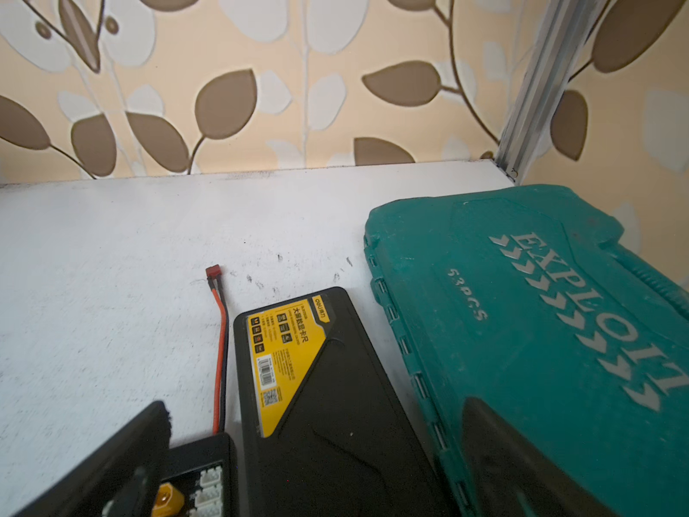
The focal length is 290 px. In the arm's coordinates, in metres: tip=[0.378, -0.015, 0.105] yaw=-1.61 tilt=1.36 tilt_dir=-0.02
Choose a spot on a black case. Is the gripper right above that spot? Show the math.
Black case: at (342, 447)
Where the gripper would land: (320, 487)
Gap right in the picture ≈ 0.011 m
Gap up in the picture ≈ 0.015 m
Picture right, in the arm's axes = (cos(yaw), sin(yaw)) = (cos(-1.61), sin(-1.61)) = (-0.039, -0.999)
Picture up, in the arm's axes = (-sin(yaw), cos(yaw)) = (0.999, -0.039)
Move = gap right * picture right + gap up * picture up = 0.011 * (-0.039, -0.999) + 0.015 * (0.999, -0.039) = (0.015, -0.012) m
Target = tip + move = (0.378, -0.015) + (0.015, -0.012) = (0.393, -0.027) m
Length of the move = sqrt(0.015^2 + (-0.012)^2) = 0.019 m
Lined up (within 0.02 m)? 0.019 < 0.02, so yes
